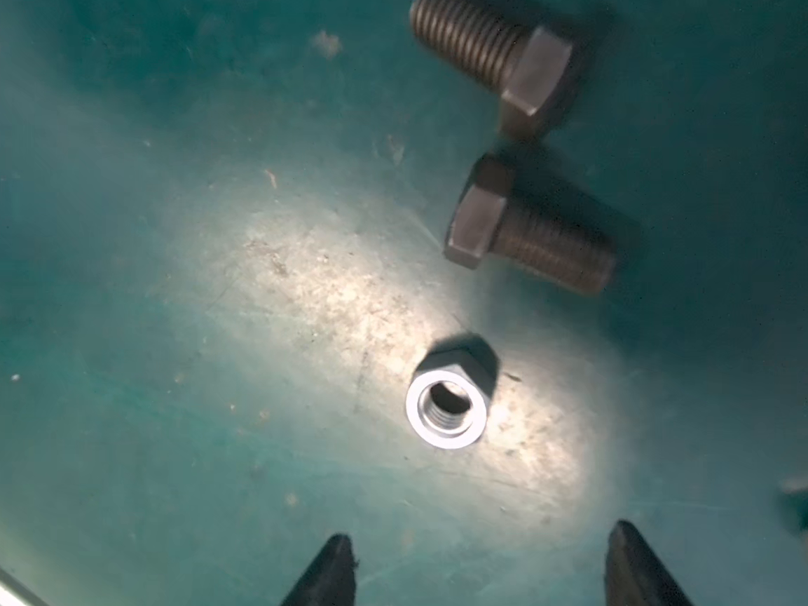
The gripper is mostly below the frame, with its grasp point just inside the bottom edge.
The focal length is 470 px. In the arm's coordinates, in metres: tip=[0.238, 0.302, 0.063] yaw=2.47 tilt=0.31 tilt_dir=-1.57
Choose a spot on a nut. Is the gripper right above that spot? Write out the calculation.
Nut: at (447, 407)
Where the gripper would land: (506, 450)
Gap right in the image: about -0.018 m
Gap up in the image: about 0.013 m
Image right, in the arm's axes = (cos(yaw), sin(yaw)) = (cos(2.47), sin(2.47)) = (-0.783, 0.622)
Image up, in the arm's axes = (-sin(yaw), cos(yaw)) = (-0.622, -0.783)
Move = gap right * image right + gap up * image up = -0.018 * (-0.783, 0.622) + 0.013 * (-0.622, -0.783) = (0.006, -0.021) m
Target = tip + move = (0.238, 0.302) + (0.006, -0.021) = (0.244, 0.281) m
Distance to move = sqrt(0.006^2 + (-0.021)^2) = 0.022 m
Lined up (within 0.02 m)? 0.022 >= 0.02, so no
